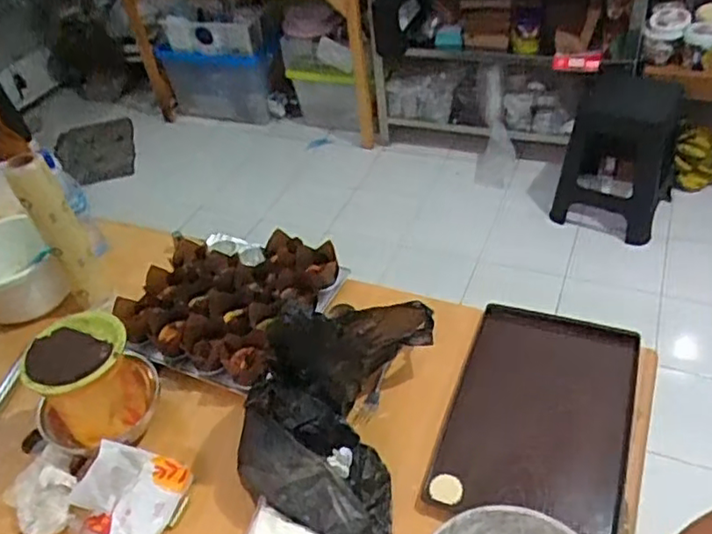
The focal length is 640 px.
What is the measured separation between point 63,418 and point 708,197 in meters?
2.522

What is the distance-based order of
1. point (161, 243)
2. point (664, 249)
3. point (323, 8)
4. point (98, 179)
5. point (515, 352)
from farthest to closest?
point (98, 179)
point (664, 249)
point (323, 8)
point (161, 243)
point (515, 352)

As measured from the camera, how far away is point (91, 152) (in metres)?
2.672

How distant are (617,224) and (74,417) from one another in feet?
7.029

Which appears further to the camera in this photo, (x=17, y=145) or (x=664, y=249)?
(x=664, y=249)

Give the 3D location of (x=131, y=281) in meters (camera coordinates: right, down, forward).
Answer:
(-0.425, 0.027, 1.203)

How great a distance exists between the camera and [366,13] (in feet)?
7.303

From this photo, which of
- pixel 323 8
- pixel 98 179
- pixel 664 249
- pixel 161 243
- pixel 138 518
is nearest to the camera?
pixel 138 518

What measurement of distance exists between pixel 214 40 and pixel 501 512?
7.205ft

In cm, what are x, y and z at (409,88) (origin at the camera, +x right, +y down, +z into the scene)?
(20.1, -67.0, 238.4)

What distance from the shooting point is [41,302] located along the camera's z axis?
3.575ft

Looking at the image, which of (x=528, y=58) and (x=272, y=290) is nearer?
(x=272, y=290)

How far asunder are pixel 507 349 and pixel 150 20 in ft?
7.129

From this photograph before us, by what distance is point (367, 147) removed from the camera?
2.594 metres

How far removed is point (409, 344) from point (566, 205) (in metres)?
1.728

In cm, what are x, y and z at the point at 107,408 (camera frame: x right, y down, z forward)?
(-35.3, 20.2, 90.5)

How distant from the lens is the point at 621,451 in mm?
959

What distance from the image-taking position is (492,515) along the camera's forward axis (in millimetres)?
741

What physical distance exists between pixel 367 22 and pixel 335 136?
1.734ft

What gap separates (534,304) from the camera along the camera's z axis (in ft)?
8.088

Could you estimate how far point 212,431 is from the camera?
0.925 m

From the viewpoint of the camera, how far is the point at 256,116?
2.641m

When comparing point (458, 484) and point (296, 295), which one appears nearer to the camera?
point (458, 484)
